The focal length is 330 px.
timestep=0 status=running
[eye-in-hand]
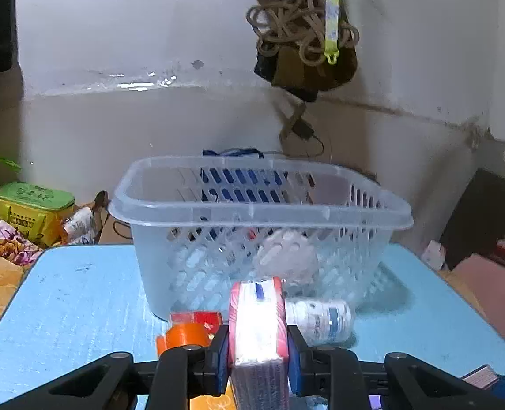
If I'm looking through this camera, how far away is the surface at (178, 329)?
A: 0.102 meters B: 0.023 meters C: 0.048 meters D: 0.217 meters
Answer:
D
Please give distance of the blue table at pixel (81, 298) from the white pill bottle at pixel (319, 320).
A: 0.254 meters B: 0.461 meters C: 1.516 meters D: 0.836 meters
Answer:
A
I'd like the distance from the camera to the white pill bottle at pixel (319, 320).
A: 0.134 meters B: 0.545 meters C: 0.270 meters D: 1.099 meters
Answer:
C
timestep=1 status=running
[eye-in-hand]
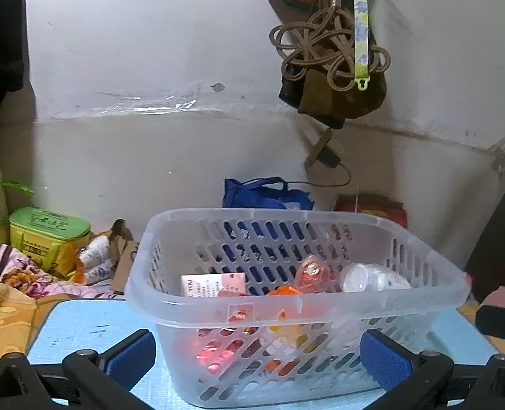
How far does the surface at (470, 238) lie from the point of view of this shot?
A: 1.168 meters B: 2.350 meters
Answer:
A
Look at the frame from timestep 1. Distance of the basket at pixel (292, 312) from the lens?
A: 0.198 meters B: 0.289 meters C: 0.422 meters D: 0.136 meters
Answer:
A
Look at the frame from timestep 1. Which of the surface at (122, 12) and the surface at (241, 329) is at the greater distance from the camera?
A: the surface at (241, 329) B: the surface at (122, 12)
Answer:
B
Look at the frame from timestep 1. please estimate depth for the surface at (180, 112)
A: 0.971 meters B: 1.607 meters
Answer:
A
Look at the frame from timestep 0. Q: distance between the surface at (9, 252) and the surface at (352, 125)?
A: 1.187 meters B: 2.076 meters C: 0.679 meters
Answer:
A
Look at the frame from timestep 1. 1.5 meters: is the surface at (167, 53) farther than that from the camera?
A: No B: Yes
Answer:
A
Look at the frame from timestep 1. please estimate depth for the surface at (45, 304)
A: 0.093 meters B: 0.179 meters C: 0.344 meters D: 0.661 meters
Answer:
D
